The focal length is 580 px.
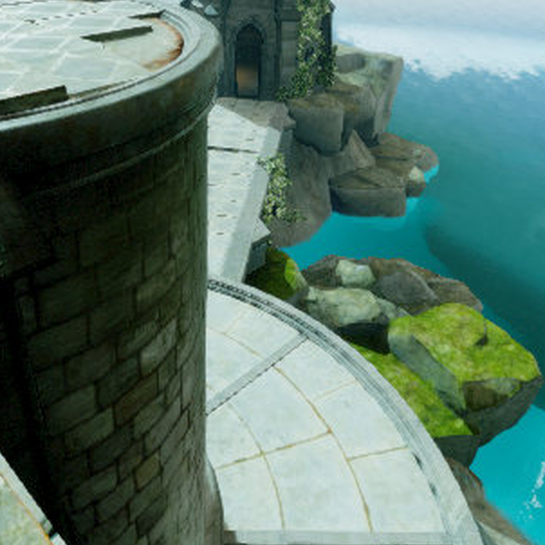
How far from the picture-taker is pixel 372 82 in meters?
33.2

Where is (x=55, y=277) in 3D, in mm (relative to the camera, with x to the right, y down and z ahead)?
(-1623, 14, 4216)

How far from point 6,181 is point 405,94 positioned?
67899 mm

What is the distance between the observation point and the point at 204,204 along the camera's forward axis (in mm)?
6072

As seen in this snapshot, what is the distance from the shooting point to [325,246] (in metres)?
27.3

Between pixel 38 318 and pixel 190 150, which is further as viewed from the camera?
pixel 190 150

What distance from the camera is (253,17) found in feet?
82.4

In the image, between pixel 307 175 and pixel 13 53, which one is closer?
pixel 13 53

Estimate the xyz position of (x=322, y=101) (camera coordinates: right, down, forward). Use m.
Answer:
(2.27, -8.04, 26.24)

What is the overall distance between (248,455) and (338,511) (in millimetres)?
1820

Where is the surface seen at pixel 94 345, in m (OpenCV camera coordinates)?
(-1.49, 0.58, 4.84)

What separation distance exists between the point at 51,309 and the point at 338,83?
27.6m

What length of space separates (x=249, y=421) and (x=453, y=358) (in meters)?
7.35

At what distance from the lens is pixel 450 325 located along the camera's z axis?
17865mm

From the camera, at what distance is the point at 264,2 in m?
25.0

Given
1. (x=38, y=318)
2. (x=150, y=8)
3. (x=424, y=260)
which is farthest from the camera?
(x=424, y=260)

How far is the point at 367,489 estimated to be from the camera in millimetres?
10973

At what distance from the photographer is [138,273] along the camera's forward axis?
16.2 ft

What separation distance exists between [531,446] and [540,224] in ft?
92.4

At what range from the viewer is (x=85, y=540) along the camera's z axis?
20.0ft

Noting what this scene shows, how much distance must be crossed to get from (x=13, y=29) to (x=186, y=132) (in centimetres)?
228

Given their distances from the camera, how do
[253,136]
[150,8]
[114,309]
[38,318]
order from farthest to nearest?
[253,136] → [150,8] → [114,309] → [38,318]

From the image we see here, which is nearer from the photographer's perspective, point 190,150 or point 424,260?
point 190,150
